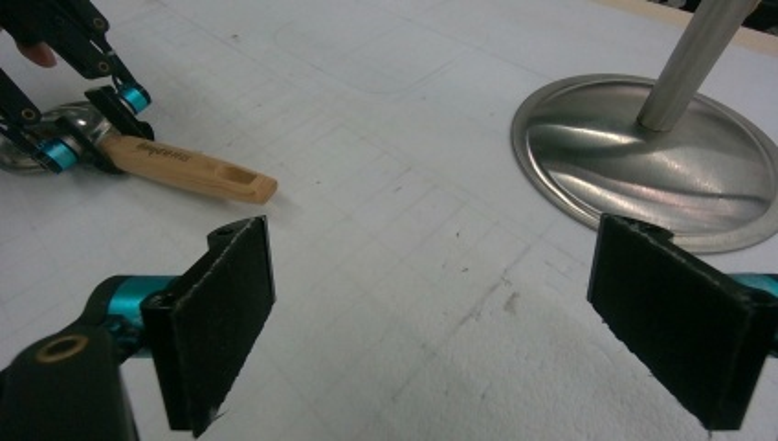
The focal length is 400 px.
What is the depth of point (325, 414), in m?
0.148
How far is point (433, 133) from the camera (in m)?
0.244
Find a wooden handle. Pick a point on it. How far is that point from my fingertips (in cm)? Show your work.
Where the fingertips would meet: pixel (420, 243), depth ≈ 11.2 cm
Wooden handle: pixel (173, 166), depth ≈ 20.7 cm
Forward = object depth - fingertip depth = 20.7 - 11.2 = 9.5 cm
Right of the fingertips ≈ -12.1 cm
Down from the fingertips ≈ -3.4 cm
Total distance = √(forward² + right² + down²) = √(9.5² + (-12.1)² + (-3.4)²) = 15.8 cm
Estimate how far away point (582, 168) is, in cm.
21.2
